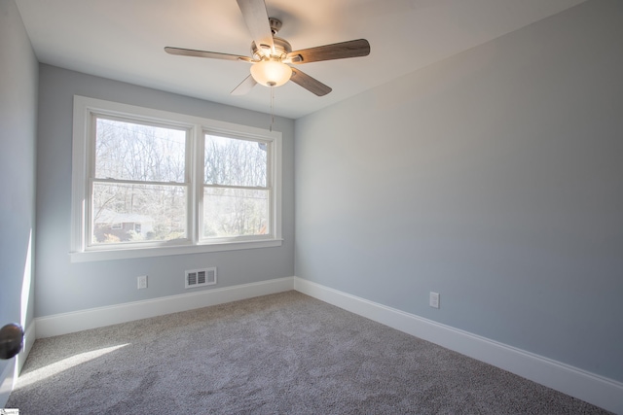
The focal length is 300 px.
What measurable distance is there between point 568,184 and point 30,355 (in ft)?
13.7

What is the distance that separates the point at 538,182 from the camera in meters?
2.08

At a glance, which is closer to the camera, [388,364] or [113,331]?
[388,364]

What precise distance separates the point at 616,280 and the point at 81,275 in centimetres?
420

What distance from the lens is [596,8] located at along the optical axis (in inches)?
72.7

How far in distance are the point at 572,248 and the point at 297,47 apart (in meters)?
2.45

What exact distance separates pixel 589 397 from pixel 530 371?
310 mm

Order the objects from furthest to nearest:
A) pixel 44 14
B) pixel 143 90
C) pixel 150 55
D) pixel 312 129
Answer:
pixel 312 129 → pixel 143 90 → pixel 150 55 → pixel 44 14

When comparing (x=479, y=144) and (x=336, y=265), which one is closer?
(x=479, y=144)

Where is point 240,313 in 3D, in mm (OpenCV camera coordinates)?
(-793, 1192, 3350)

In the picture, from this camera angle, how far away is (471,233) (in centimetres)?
244

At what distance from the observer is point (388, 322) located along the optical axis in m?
3.03

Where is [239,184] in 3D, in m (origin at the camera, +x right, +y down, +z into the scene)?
(-0.95, -0.31, 3.98)

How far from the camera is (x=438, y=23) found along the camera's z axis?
212 centimetres

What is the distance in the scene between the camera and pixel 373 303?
10.5 ft

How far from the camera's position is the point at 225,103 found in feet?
12.3

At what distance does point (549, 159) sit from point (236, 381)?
2629 millimetres

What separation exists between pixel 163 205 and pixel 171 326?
1308 mm

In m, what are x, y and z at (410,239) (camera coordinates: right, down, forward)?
(0.95, 0.31, 2.88)

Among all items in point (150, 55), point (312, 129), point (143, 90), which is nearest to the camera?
point (150, 55)

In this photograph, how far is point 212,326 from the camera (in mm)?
2992

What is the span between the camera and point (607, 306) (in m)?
1.81
